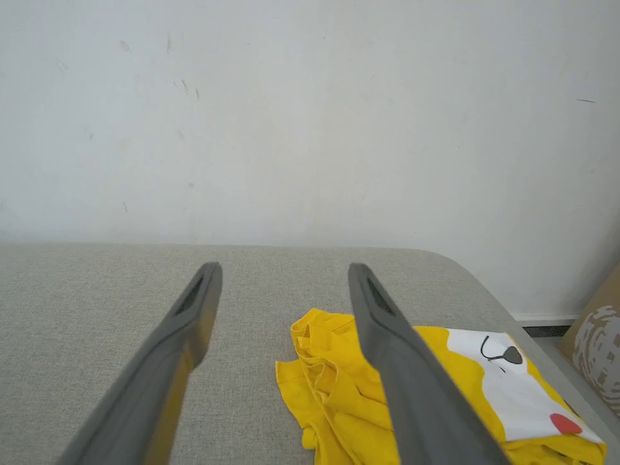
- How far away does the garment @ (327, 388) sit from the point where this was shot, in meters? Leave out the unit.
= 0.235
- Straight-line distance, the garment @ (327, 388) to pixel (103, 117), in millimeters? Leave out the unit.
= 506
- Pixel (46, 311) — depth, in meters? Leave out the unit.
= 0.304
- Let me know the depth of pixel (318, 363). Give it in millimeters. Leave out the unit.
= 259
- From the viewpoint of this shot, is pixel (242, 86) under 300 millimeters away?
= No
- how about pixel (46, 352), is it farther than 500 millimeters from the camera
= No
